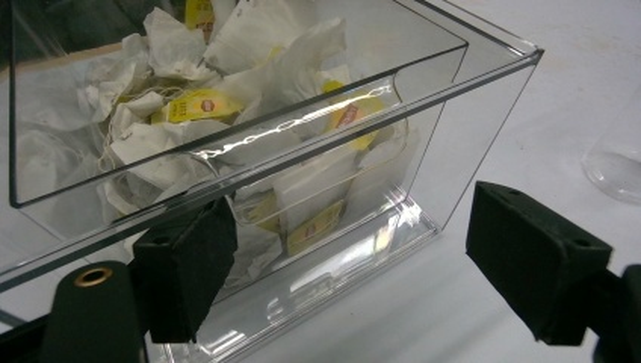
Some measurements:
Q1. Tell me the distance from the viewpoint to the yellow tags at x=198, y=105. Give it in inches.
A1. Close to 6.4 in.

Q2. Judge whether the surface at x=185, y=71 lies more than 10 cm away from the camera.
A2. yes

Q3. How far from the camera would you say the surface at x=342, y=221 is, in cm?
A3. It's about 17.5 cm away.

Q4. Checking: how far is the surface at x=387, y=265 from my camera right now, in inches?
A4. Its depth is about 7.0 in.

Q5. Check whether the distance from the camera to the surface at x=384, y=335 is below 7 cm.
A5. no

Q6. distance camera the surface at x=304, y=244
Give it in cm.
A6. It's 16.7 cm away.

